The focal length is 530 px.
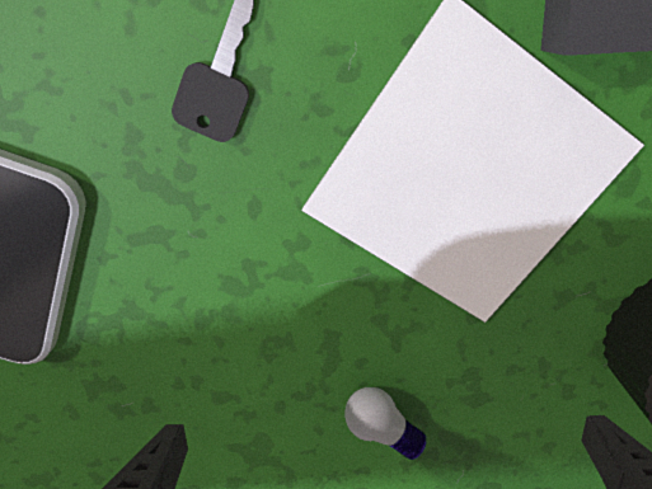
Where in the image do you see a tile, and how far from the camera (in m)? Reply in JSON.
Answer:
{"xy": [469, 163], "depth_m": 0.166}

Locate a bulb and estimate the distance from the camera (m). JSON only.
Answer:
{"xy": [383, 422], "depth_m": 0.189}

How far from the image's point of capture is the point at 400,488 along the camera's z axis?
227 millimetres

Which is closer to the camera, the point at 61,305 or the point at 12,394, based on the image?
the point at 61,305

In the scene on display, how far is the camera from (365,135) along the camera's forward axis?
6.41 inches

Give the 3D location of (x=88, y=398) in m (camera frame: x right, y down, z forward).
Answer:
(-0.092, 0.059, 0.209)

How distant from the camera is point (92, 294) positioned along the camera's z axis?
19.0cm

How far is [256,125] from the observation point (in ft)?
0.540

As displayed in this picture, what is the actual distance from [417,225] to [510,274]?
0.039 m

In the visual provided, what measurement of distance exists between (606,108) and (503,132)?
33mm

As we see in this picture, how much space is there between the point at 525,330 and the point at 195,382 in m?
0.127

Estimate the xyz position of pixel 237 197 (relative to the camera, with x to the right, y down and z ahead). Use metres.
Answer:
(-0.029, -0.015, 0.174)

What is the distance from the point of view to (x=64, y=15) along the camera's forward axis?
15.3cm

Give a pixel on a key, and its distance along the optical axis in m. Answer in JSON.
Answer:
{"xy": [216, 81], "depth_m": 0.156}

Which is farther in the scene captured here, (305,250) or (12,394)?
(12,394)

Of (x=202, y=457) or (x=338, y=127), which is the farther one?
(x=202, y=457)

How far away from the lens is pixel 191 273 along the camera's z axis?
186 mm

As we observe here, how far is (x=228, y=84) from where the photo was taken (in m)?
0.157

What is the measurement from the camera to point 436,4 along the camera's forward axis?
0.490ft

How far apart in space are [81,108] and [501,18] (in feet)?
0.419
